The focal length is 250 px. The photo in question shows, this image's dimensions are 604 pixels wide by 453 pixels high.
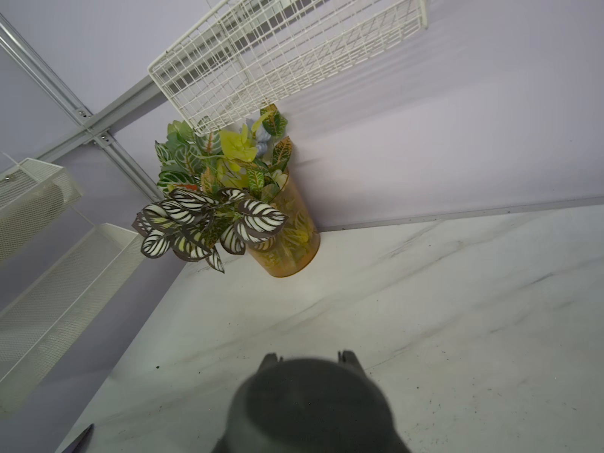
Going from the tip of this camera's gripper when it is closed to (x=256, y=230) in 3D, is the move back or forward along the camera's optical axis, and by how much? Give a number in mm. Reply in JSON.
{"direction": "forward", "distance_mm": 250}

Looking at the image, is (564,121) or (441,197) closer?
(564,121)

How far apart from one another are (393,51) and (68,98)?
2.349 ft

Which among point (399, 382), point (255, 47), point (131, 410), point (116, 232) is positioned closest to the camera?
point (399, 382)

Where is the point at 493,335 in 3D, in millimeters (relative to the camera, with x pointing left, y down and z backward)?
(-233, 123, -305)

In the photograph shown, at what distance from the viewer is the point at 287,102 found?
439mm

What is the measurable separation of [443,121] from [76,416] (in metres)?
0.91

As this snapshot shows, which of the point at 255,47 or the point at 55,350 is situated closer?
the point at 255,47

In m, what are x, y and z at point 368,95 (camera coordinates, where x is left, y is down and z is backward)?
(-0.102, -0.187, -0.383)

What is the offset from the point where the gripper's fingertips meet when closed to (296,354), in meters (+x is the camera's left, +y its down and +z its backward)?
(0.010, 0.141, -0.314)

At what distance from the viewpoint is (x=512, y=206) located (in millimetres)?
419

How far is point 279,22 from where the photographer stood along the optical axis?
0.34m

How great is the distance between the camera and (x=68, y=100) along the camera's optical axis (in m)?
0.60

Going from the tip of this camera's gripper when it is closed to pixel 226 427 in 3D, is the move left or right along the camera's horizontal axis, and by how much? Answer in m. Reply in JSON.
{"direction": "left", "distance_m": 0.114}

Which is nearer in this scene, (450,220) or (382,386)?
(382,386)

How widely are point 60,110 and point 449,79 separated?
80.6 centimetres

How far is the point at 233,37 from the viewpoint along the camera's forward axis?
355 millimetres

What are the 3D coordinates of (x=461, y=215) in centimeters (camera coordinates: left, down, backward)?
(-28.3, -1.9, -44.3)

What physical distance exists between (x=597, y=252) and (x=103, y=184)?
951mm

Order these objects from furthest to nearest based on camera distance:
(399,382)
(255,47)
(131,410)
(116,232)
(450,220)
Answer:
(116,232), (131,410), (450,220), (255,47), (399,382)

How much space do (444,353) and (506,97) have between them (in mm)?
320

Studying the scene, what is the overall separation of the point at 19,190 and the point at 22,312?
222 mm

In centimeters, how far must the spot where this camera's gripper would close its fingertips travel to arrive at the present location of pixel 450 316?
32.1

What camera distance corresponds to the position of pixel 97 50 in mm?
494

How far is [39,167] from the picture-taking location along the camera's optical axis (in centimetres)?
49.2

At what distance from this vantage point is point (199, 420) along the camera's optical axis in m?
0.41

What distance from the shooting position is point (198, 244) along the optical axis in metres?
0.33
